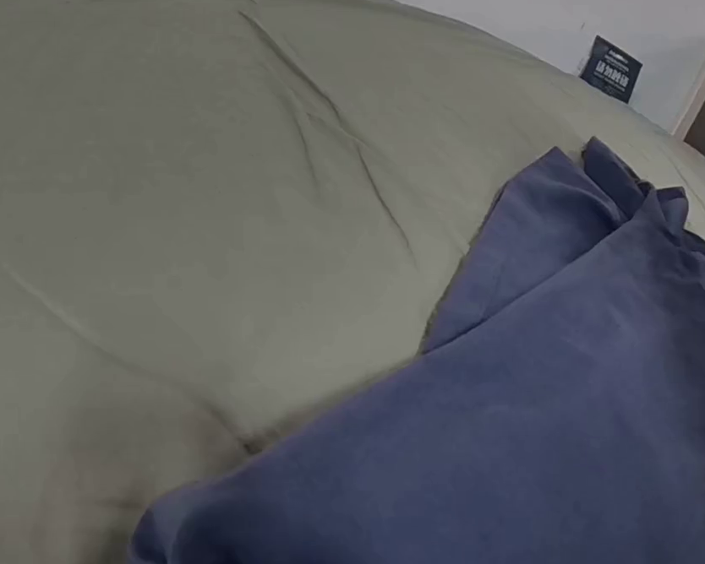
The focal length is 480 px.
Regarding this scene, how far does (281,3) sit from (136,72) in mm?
338

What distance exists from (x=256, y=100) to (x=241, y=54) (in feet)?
0.315

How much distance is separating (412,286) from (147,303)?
0.118 metres

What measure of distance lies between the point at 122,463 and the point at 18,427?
1.41 inches

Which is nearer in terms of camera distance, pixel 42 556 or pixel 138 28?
pixel 42 556

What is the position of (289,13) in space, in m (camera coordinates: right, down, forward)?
(-0.049, -0.321, 0.528)

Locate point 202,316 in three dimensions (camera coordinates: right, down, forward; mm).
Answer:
(-54, 12, 170)

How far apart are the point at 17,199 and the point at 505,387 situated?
22.9 centimetres

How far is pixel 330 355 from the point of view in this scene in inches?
6.99

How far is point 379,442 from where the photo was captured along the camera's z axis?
152mm

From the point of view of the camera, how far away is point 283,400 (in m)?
0.156

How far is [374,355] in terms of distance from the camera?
7.32 inches

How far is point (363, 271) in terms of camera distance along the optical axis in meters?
0.218

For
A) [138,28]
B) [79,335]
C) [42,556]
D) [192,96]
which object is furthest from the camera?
[138,28]

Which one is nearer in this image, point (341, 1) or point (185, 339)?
point (185, 339)

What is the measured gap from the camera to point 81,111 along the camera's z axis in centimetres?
25.2

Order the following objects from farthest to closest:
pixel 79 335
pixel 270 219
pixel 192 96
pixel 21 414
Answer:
pixel 192 96
pixel 270 219
pixel 79 335
pixel 21 414

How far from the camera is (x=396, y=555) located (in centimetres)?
12.7

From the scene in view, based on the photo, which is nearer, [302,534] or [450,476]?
[302,534]

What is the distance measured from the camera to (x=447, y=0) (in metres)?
1.009

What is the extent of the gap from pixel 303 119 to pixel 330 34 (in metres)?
0.251

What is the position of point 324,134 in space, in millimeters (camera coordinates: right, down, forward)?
(-14, -93, 302)

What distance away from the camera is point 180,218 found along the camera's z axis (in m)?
0.205
